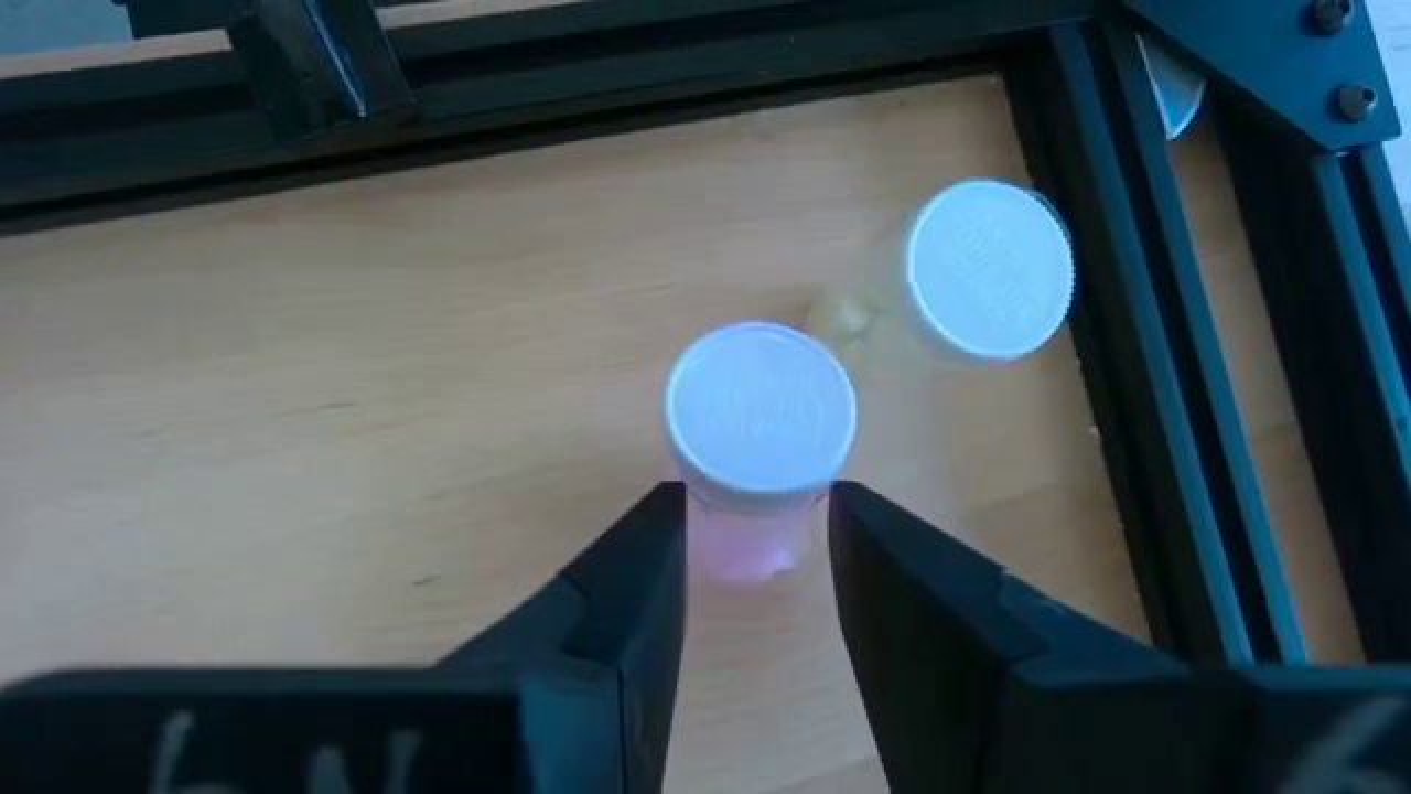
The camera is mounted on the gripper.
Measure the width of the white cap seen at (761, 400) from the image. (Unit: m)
Approx. 0.026 meters

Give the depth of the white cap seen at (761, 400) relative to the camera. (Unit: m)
Approx. 0.097 meters

